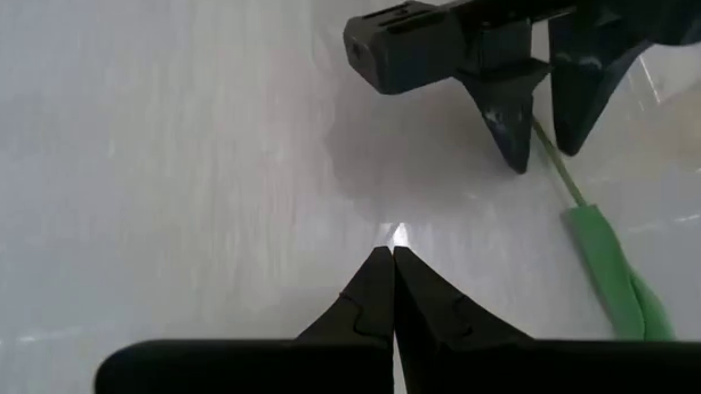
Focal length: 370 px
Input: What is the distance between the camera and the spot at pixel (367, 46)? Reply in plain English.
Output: Approximately 14.6 centimetres.
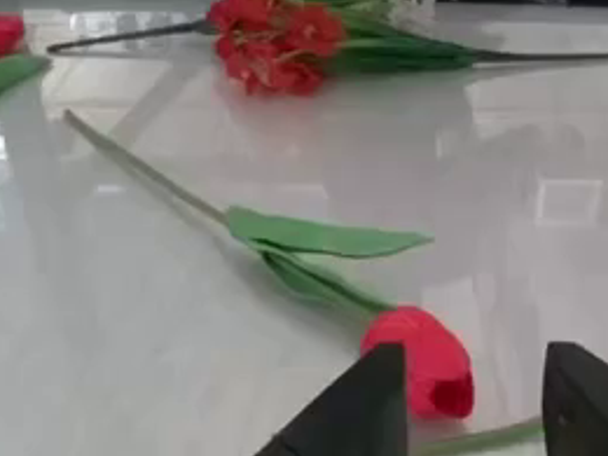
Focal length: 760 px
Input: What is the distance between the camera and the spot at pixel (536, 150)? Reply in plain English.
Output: Approximately 44.4 centimetres.
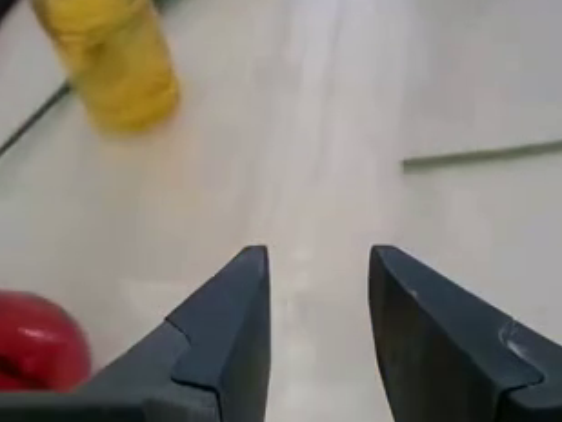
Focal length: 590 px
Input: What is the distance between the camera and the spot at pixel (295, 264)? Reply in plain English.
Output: Approximately 30.4 centimetres.
